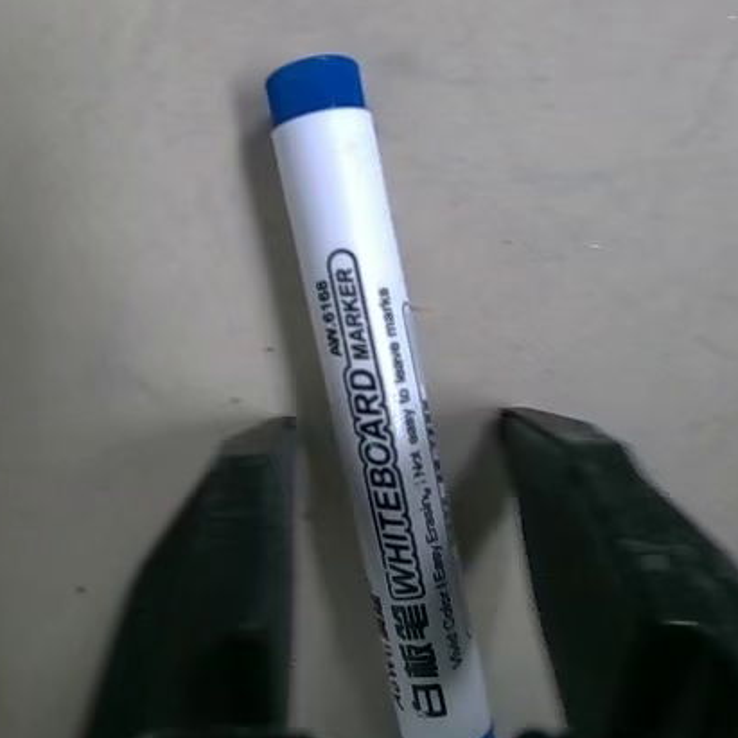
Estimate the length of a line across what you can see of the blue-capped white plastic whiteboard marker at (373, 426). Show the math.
Real size: about 1.4 cm
Edges: (336, 434), (429, 415)
Size in the image = sqrt((429 - 336)^2 + (434 - 415)^2) = 95 px
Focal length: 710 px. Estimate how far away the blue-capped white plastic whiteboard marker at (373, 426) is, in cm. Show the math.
Distance = focal length * real size / size in the image = 710 * 1.4 / 95 = 10.5 cm
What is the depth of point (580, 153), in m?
0.107
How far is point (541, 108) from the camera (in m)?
0.106
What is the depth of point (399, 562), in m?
0.103
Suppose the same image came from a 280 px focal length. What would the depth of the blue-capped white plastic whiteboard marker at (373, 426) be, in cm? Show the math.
Distance = focal length * real size / size in the image = 280 * 1.4 / 95 = 4.1 cm
